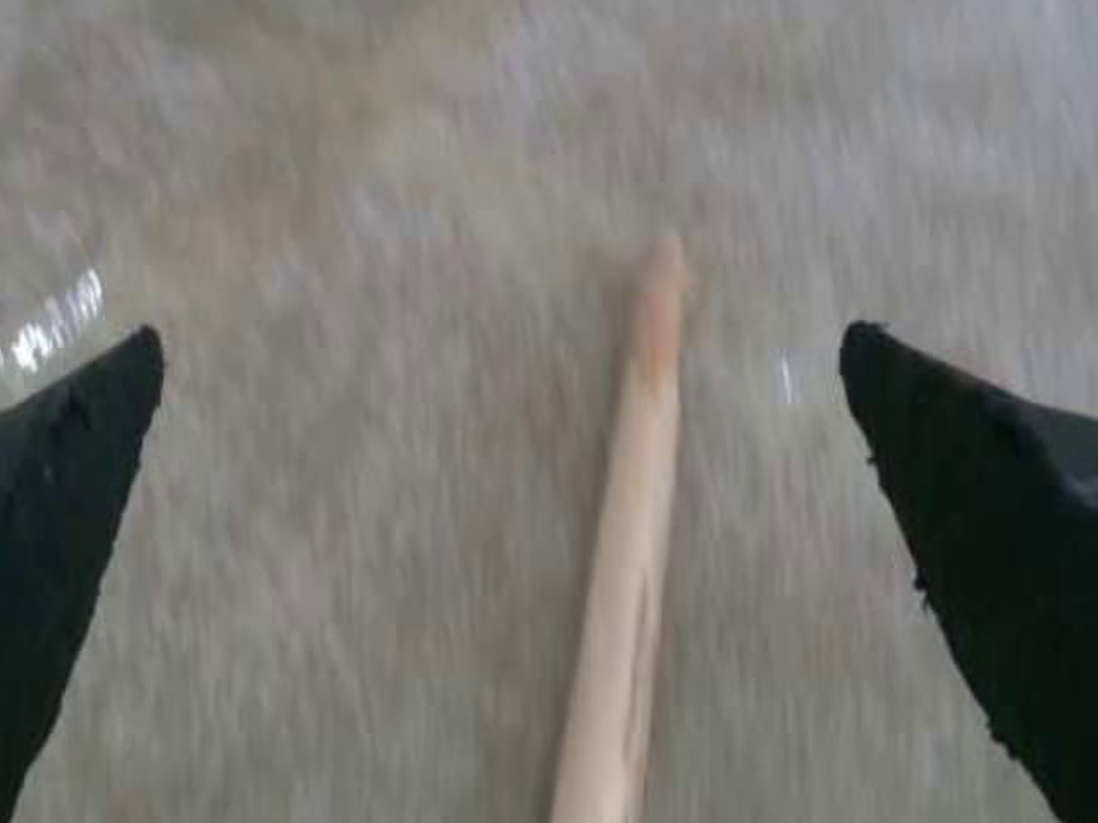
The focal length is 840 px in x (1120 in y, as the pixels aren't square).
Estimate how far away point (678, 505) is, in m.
0.20
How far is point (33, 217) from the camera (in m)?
0.23
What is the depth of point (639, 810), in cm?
16.3
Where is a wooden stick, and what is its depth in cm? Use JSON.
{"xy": [606, 734], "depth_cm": 17.0}
